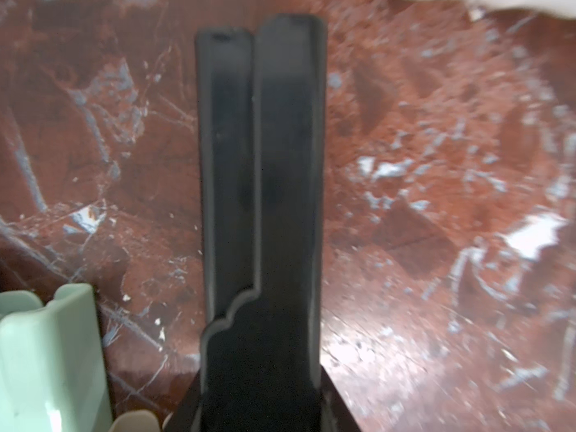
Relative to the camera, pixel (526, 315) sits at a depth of 12.1 cm.
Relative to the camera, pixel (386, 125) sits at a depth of 10.6 cm.
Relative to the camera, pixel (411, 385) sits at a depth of 12.1 cm.
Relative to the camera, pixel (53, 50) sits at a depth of 9.1 cm.
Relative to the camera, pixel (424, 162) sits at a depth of 10.9 cm.
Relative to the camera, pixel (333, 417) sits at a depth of 7.0 cm.
